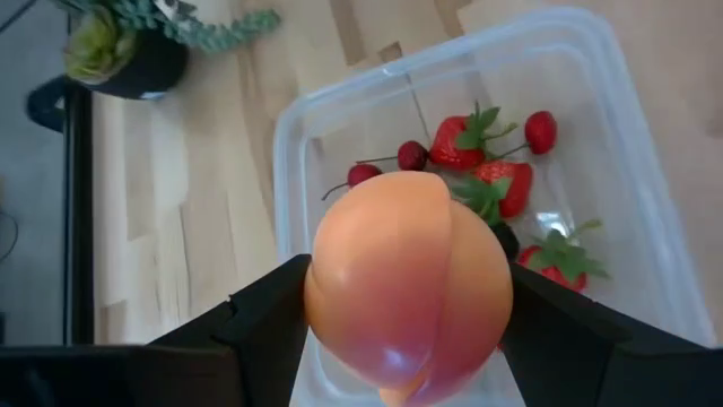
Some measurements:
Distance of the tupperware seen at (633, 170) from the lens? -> Around 0.198 m
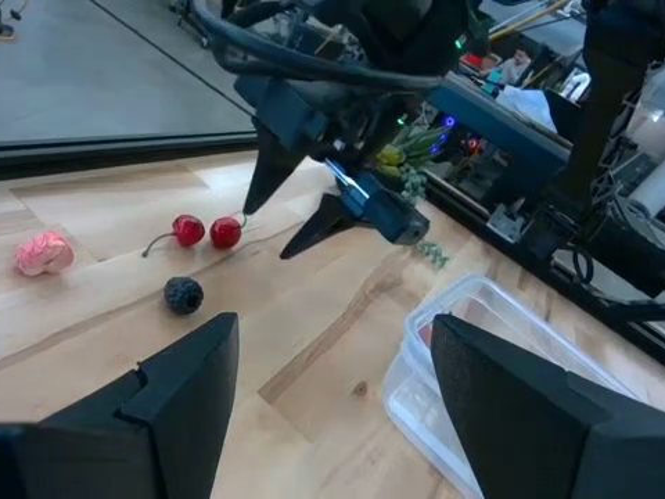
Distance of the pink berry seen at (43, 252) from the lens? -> Around 0.241 m
